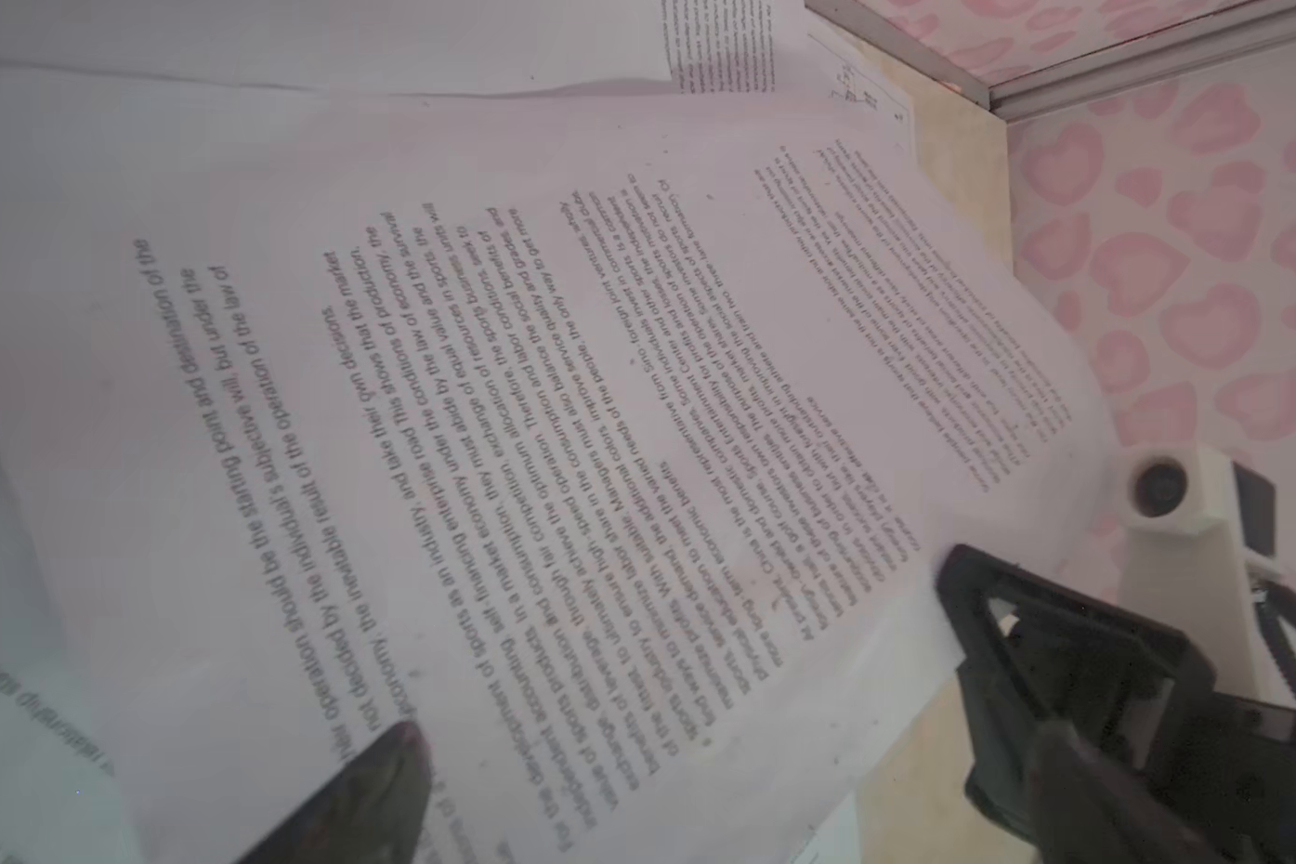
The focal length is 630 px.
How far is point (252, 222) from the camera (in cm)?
14.3
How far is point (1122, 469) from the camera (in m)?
0.248
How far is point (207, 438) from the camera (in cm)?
13.4
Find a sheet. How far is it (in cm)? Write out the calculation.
Position in the image: (518, 423)
Edge pixels: (23, 506), (1069, 541)
Size in pixels = √((1069 − 23)² + (541 − 506)²) = 1047 px
Physical size ≈ 27.2 cm
Distance = focal length × physical size ÷ size in pixels = 630 × 27.2 ÷ 1047 = 16.4 cm
